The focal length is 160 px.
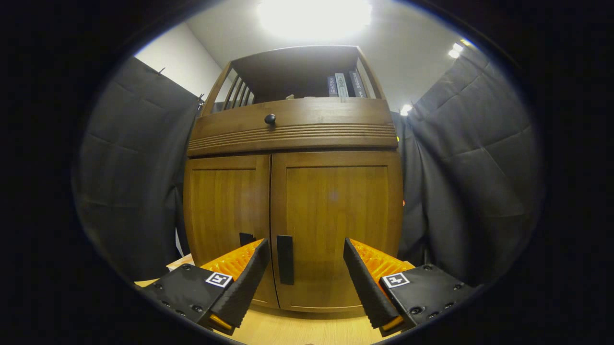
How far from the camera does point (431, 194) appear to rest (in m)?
0.812

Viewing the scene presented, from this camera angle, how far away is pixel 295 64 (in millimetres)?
556

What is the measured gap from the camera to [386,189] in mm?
289

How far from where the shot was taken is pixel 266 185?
0.322m

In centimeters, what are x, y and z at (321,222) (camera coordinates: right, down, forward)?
(2.7, 10.7, 29.8)

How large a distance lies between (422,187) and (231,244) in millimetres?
1236

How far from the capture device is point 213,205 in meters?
0.329

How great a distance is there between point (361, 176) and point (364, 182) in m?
0.017

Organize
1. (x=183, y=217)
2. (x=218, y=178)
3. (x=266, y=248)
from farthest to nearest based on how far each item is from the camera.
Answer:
(x=183, y=217), (x=218, y=178), (x=266, y=248)

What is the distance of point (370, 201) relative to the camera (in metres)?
0.290

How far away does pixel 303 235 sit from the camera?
0.981ft

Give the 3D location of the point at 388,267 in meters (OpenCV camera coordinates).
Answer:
(0.059, 0.076, 0.082)

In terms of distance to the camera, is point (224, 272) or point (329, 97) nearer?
point (224, 272)

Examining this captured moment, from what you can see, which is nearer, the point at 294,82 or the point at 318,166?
the point at 318,166

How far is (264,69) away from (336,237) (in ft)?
2.810

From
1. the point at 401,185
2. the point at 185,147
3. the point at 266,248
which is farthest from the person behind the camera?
the point at 185,147

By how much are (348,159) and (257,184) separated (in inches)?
8.07

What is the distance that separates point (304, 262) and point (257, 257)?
0.229 m

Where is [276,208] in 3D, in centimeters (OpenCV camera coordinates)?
(-6.7, 7.9, 31.4)

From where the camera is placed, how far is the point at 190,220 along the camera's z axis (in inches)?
12.93

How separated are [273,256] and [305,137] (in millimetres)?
313

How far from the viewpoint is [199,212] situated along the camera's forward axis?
32.8 cm

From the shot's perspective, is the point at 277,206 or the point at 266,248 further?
the point at 277,206
